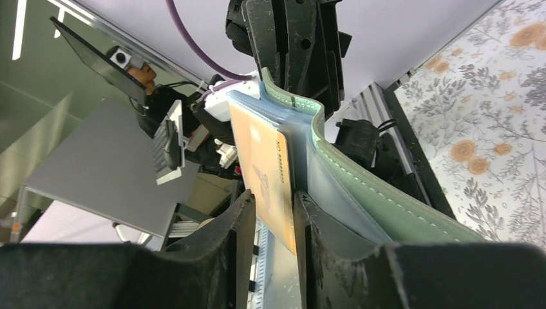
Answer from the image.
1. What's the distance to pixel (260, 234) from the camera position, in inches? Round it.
Approximately 35 inches
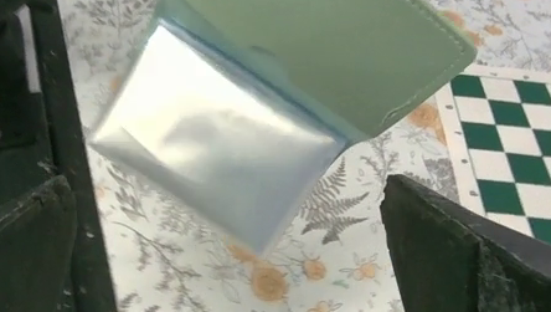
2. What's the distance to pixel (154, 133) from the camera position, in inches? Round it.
Approximately 9 inches
